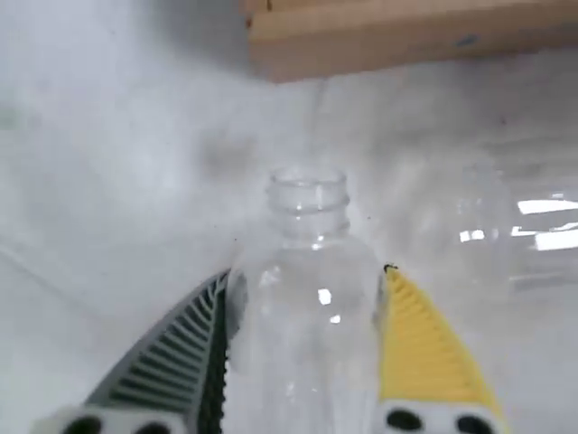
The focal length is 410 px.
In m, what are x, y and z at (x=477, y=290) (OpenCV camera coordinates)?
(0.065, 0.026, 0.143)

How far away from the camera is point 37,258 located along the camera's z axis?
5.80 inches

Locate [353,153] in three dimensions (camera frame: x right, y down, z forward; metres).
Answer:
(0.022, -0.022, 0.139)

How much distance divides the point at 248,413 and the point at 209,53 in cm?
12.7

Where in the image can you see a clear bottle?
(304, 352)

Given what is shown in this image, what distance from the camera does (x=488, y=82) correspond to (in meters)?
0.135

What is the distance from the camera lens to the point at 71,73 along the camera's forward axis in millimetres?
139

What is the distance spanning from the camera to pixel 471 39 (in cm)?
10.5

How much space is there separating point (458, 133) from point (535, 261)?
0.052 meters

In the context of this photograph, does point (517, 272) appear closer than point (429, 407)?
No

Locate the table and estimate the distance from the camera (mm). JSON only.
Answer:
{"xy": [107, 181], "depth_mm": 143}

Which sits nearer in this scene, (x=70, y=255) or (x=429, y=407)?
(x=429, y=407)

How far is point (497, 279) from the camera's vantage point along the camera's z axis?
14.3 cm

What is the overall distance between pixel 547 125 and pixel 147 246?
143 millimetres

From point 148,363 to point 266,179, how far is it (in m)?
0.073

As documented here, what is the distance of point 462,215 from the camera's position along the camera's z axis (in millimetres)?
140

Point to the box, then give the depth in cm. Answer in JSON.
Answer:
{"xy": [396, 36], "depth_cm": 9.3}

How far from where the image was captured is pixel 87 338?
15.0 centimetres

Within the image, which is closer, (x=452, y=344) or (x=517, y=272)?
(x=452, y=344)

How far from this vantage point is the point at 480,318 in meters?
0.144
